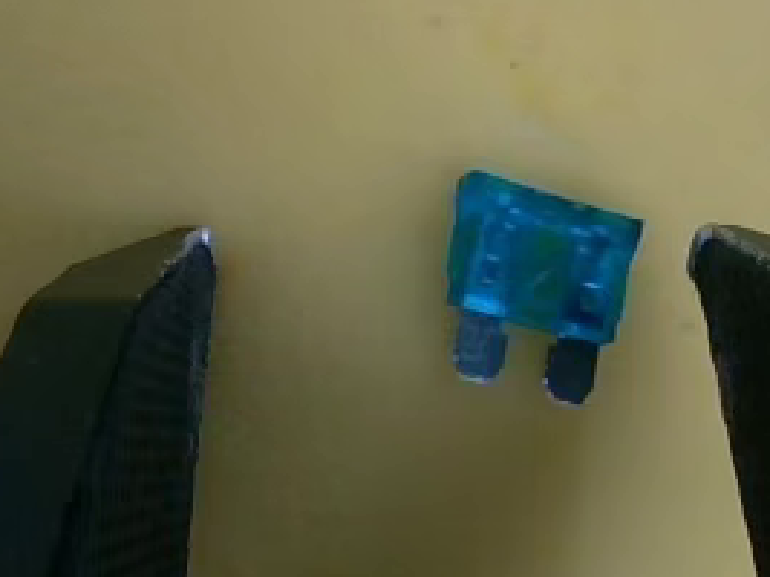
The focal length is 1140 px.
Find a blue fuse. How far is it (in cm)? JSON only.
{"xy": [532, 278], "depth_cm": 10.4}
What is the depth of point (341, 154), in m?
0.11
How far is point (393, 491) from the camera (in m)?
0.10
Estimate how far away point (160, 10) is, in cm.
10.8
